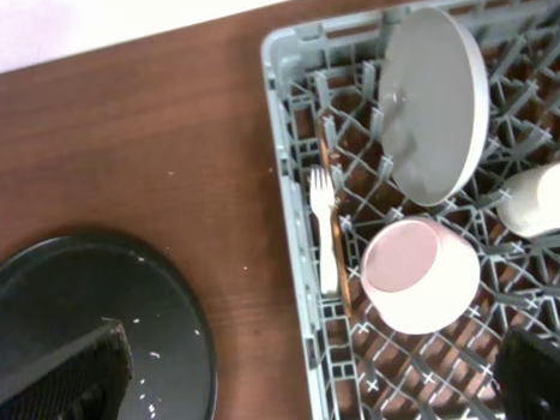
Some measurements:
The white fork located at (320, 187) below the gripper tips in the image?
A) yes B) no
B) no
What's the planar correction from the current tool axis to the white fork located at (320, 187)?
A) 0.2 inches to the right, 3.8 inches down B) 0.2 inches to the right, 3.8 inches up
A) 0.2 inches to the right, 3.8 inches down
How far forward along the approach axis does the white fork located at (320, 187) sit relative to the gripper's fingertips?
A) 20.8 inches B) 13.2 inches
B) 13.2 inches
